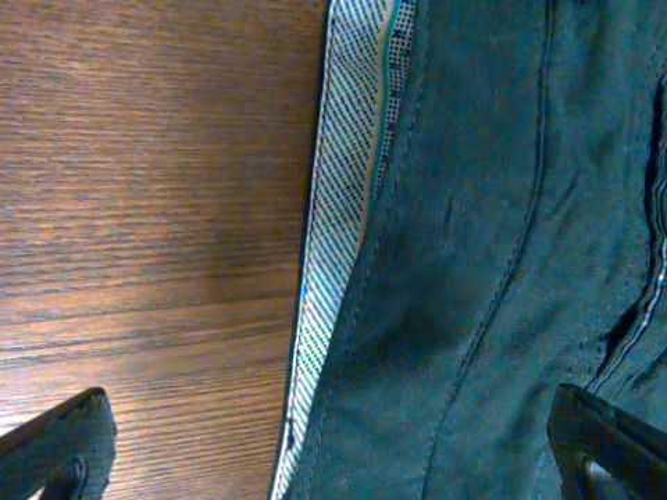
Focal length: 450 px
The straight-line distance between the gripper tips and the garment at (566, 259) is 13.0 cm.
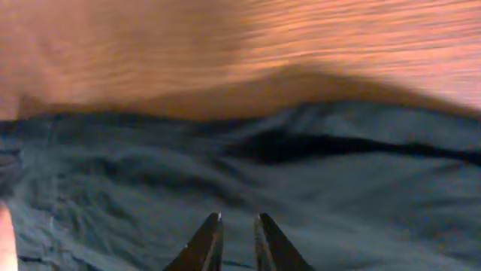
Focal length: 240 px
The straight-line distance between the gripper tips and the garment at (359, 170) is 10.8 cm.
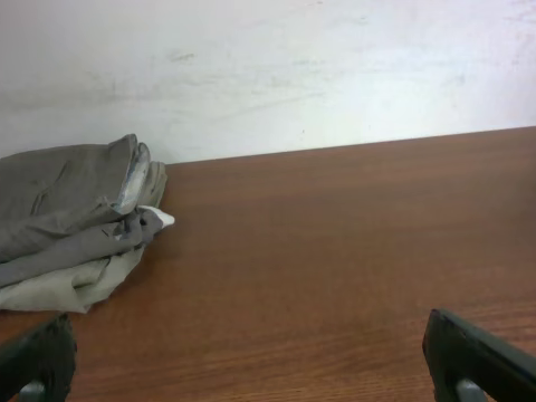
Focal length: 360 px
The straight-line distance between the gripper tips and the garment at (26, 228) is 32.9 cm.
